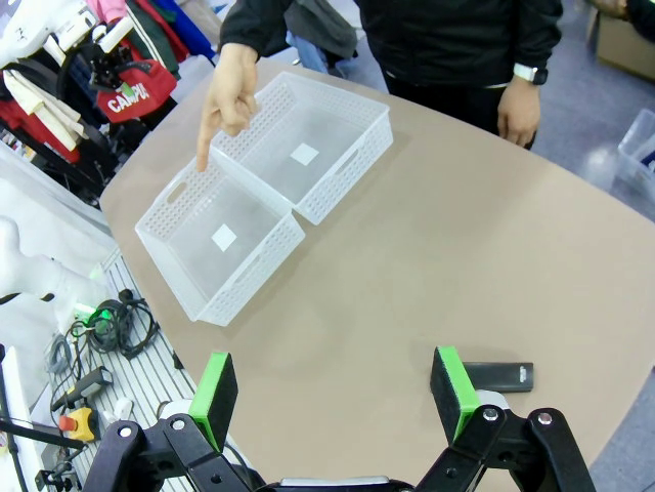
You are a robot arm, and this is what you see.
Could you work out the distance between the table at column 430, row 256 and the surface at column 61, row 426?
about 90.4cm
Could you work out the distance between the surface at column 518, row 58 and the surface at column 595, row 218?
about 30.6cm
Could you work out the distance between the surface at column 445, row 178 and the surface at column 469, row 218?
about 7.7cm
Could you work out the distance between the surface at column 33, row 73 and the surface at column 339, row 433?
about 205.4cm
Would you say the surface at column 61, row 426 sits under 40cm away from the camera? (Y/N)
N
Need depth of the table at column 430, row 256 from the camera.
about 48.2cm
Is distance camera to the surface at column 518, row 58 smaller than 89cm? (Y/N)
Y
